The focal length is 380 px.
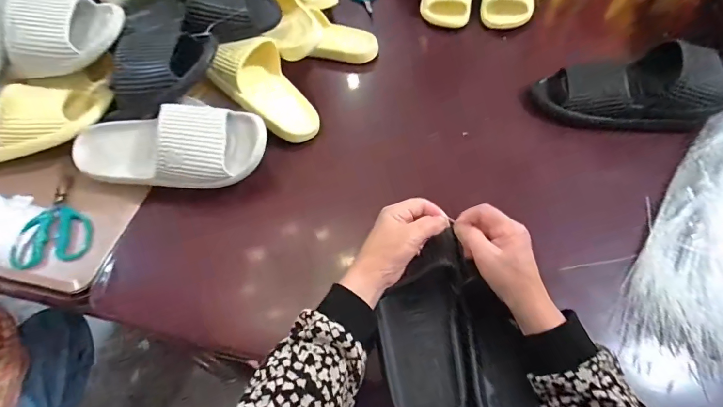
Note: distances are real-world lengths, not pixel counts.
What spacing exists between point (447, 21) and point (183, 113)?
56.4cm

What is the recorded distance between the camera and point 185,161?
50.8 centimetres

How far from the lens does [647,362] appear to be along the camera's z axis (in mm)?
453

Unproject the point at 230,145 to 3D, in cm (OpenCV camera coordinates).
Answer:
(-19.0, -8.4, 54.8)

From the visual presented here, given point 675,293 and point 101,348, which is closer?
point 675,293

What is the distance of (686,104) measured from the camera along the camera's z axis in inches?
23.43

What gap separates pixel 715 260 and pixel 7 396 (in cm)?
110.9

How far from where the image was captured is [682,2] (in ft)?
2.915

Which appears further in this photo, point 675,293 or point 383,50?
point 383,50

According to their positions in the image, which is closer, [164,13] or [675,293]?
[675,293]

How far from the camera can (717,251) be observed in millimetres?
487

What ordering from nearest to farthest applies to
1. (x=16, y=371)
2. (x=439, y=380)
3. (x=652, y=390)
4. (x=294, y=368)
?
1. (x=294, y=368)
2. (x=439, y=380)
3. (x=652, y=390)
4. (x=16, y=371)

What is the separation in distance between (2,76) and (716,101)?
3.544ft

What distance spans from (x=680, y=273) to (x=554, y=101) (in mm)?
336

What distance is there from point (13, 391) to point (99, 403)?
44.6 cm

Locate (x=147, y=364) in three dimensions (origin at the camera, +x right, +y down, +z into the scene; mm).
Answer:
(-609, 458, 1072)

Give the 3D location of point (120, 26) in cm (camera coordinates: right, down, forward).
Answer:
(-35.1, -25.7, 54.8)

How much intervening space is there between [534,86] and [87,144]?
0.728 metres

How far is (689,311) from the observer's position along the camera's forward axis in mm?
449

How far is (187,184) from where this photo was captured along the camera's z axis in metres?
0.526

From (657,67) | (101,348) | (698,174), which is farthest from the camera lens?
(101,348)

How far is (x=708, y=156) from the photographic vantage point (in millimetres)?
554

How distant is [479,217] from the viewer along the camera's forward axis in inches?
16.35
